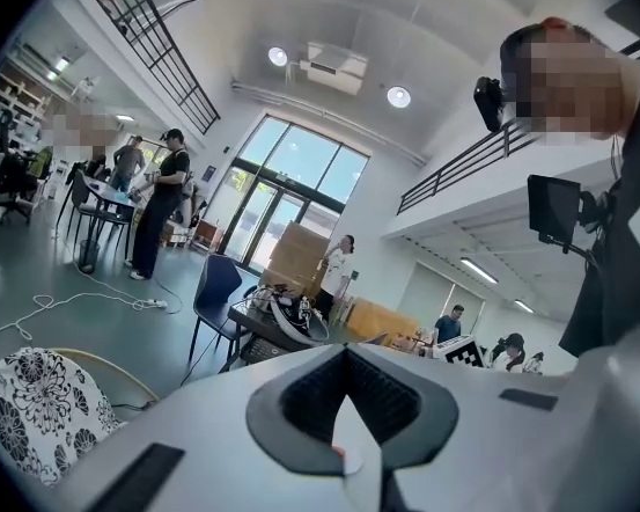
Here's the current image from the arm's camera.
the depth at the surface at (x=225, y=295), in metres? 1.369m.
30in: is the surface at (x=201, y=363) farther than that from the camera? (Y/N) Y.
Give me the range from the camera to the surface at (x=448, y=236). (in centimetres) 279.7cm.
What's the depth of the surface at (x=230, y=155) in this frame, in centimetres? 424.9cm.
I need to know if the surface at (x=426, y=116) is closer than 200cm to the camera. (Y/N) N.
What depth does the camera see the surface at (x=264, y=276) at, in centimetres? 254.6cm.
